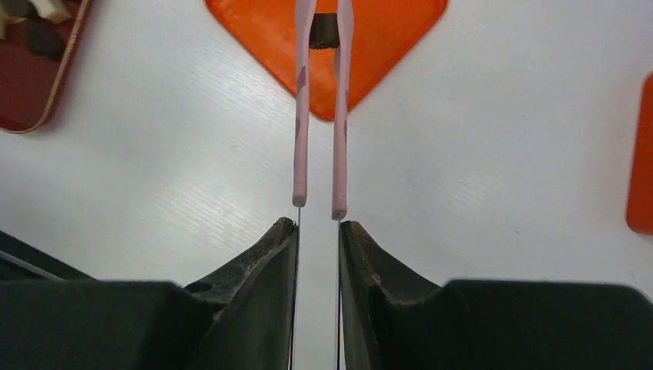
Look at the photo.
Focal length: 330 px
* **the spot at column 224, row 68 depth estimate:** 333mm
* **range to the spot at column 554, row 158:** 362mm
* **the spot at column 63, row 233 range from camera:** 338mm
* **the spot at column 45, row 101 observed depth:** 323mm
* **the spot at column 63, row 233 ↔ the spot at column 45, row 101 distance:** 134mm
* **depth of the spot at column 418, row 206:** 358mm
* **the spot at column 256, row 130 observed depth:** 341mm
